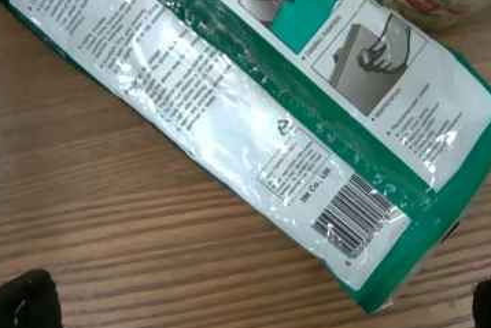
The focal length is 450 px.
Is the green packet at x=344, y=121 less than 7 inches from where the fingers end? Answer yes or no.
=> Yes
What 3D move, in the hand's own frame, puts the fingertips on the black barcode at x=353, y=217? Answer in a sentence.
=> Using the gripper's own axes, the move from the fingertips to the black barcode at x=353, y=217 is 1.6 inches to the right, 2.7 inches down and 4.6 inches forward.
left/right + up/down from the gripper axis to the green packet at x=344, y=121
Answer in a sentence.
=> The alignment correction needed for the green packet at x=344, y=121 in the tool frame is 1.4 inches to the right and 0.8 inches down.
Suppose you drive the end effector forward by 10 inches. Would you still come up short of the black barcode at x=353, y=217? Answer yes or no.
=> No
